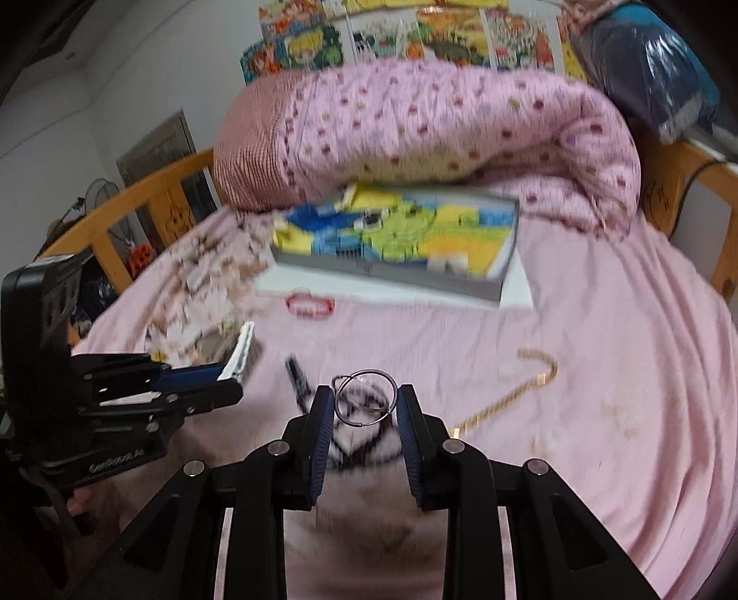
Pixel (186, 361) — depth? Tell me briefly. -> Roughly 304 mm from the viewpoint.
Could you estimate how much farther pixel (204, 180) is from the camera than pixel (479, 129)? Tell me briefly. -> Approximately 1055 mm.
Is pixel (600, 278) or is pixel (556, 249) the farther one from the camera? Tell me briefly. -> That's pixel (556, 249).
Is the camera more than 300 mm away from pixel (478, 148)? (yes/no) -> Yes
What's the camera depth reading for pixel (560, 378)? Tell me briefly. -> Approximately 194 mm.
